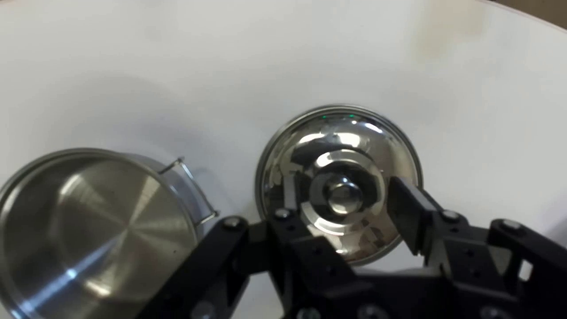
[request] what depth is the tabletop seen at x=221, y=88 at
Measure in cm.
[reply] 18.3
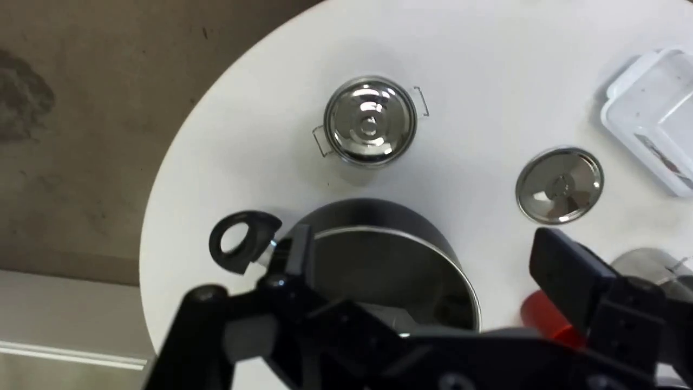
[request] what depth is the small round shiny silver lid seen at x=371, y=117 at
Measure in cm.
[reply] 41.1
